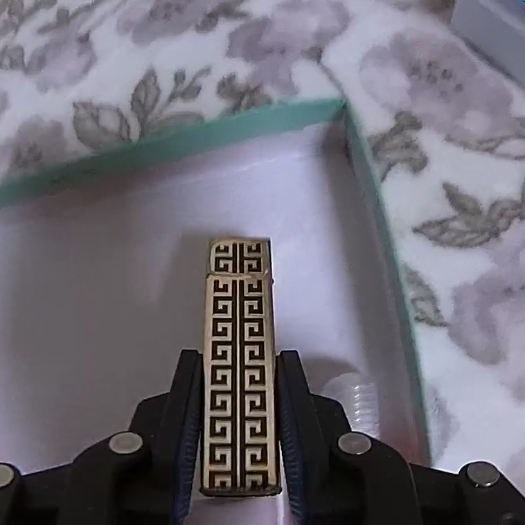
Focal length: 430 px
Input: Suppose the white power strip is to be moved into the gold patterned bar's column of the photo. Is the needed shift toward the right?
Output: no
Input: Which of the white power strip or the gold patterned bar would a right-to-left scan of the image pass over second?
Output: the gold patterned bar
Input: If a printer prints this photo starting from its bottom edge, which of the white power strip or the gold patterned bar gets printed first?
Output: the gold patterned bar
